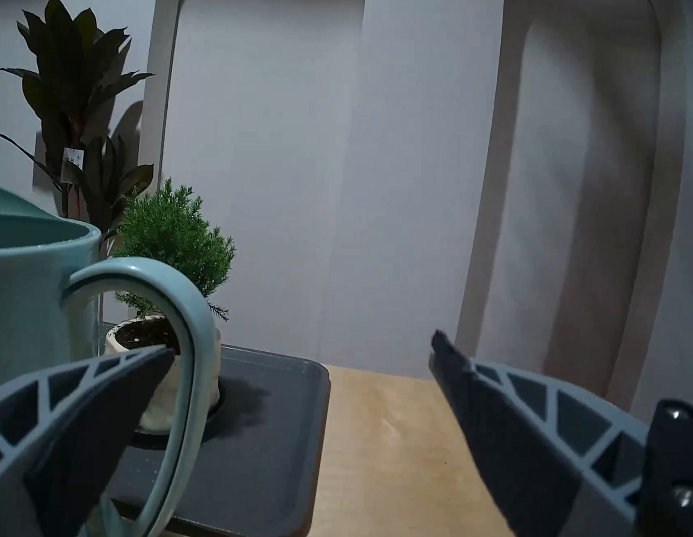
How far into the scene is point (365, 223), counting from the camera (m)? 1.48 meters.
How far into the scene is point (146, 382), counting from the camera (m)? 0.09 meters.
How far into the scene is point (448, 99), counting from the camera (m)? 1.40 meters.
